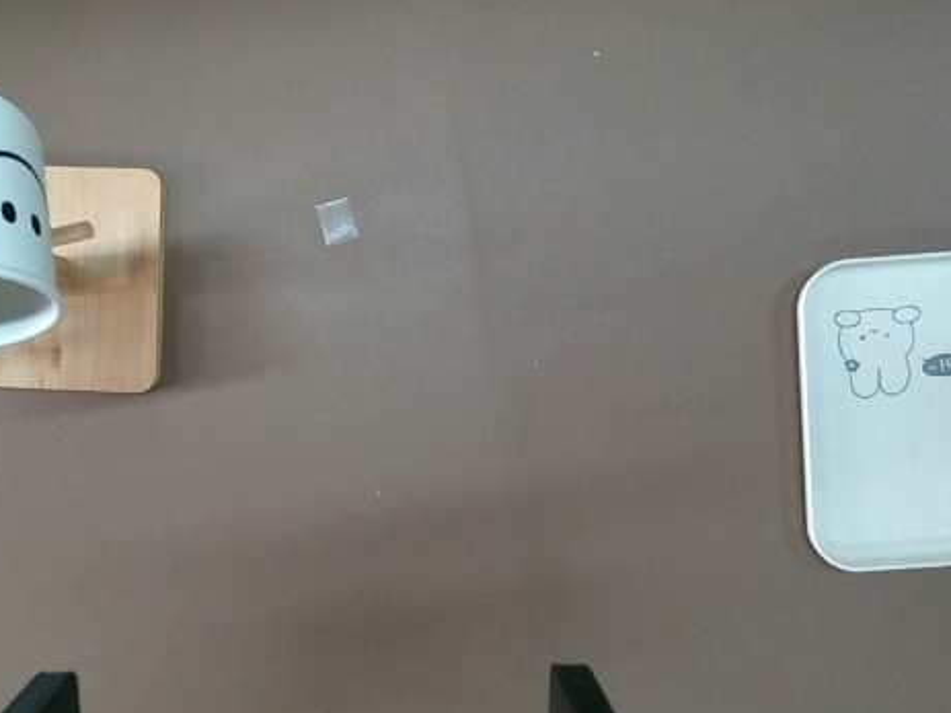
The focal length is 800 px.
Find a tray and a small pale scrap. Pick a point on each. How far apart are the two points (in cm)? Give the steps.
Tray: pixel (908, 340), depth ~ 55.4 cm
Small pale scrap: pixel (333, 212), depth ~ 56.9 cm
Gap across the image ~ 41.5 cm
Depth gap = 56.9 - 55.4 = 1.5 cm
Straight-line distance = sqrt(gap across the image**2 + depth gap**2) = sqrt(41.5**2 + 1.5**2) = 41.5 cm
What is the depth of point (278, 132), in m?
0.568
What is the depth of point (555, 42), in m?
0.556
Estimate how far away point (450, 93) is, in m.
0.561
